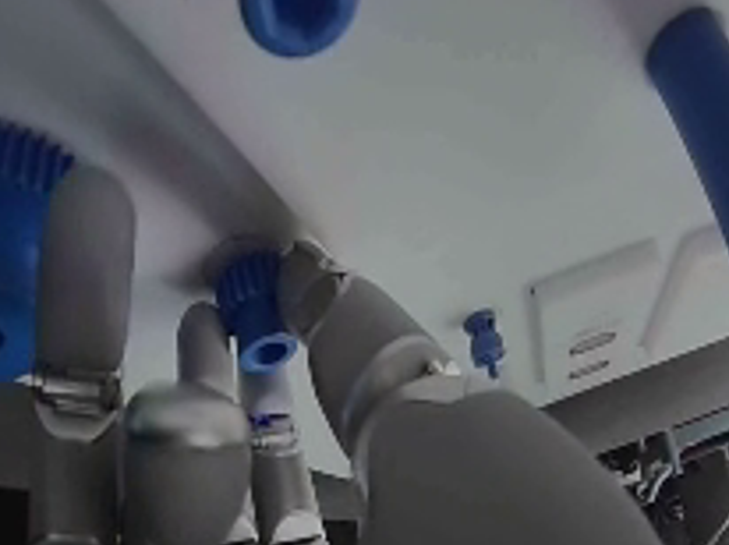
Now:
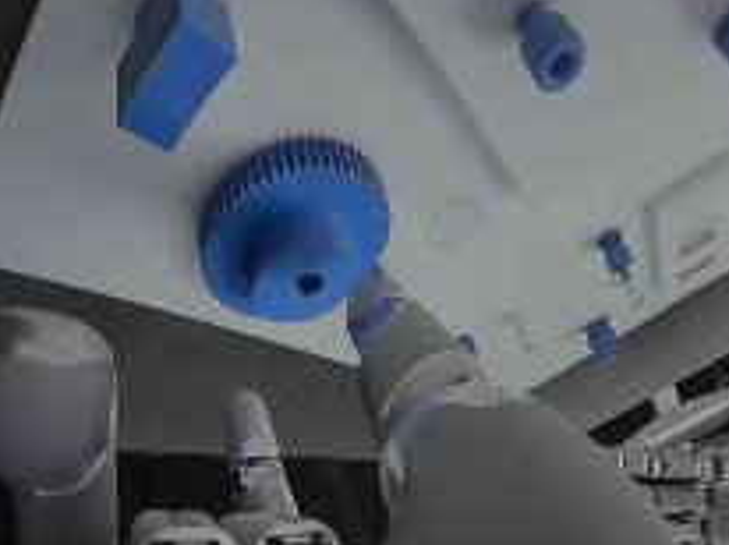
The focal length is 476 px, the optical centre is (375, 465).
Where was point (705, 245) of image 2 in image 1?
[602, 347]
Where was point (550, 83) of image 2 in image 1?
[284, 38]
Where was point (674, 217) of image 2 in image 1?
[565, 309]
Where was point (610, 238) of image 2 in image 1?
[479, 322]
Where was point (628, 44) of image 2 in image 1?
[497, 24]
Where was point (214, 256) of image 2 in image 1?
out of view
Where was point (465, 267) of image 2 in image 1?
hidden
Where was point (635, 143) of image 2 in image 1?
[510, 200]
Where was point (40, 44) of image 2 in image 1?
out of view
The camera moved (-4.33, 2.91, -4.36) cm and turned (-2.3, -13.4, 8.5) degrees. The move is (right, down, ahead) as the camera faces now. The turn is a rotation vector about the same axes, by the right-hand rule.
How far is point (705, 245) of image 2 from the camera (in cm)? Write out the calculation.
In image 1: (602, 347)
Lens distortion: too large to triangulate
Depth by eye ≈ 23.3 cm
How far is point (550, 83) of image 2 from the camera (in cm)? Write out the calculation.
In image 1: (284, 38)
Lens distortion: too large to triangulate
Depth by eye ≈ 8.7 cm
